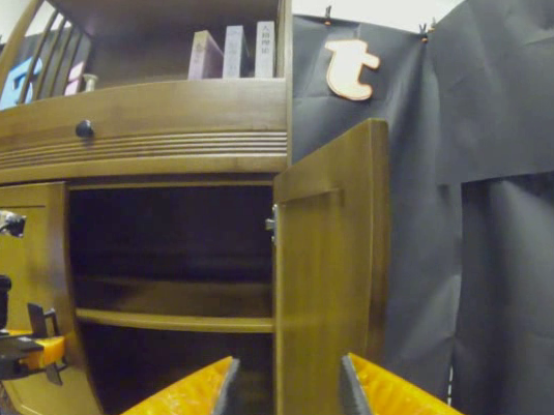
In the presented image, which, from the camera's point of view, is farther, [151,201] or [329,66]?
[329,66]

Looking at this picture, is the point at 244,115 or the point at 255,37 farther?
the point at 255,37

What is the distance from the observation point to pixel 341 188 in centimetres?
16.9

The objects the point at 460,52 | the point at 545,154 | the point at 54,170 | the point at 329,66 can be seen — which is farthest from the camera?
the point at 329,66

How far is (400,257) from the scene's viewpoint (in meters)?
0.986

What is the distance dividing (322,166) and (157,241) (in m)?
0.600

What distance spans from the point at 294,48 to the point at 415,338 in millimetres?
1202

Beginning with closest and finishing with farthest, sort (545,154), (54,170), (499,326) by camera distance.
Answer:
(54,170)
(545,154)
(499,326)

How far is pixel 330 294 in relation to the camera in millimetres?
187

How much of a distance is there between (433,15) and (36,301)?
1630mm

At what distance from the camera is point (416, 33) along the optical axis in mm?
1035

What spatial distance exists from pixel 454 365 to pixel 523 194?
679 millimetres

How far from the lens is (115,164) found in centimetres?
38.1

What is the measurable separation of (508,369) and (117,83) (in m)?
1.208

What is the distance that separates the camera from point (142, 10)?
0.612m

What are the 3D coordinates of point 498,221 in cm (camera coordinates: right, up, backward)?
(52.9, -3.0, -66.5)

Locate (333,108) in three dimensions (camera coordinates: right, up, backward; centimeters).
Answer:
(17.5, 35.6, -98.8)

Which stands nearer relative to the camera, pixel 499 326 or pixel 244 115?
pixel 244 115

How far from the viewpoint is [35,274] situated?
0.370 m

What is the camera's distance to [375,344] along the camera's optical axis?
5.11 inches

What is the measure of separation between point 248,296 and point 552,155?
677 millimetres

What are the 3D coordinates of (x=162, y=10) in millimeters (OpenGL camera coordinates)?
(-274, 535, -624)

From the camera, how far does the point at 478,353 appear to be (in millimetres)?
712
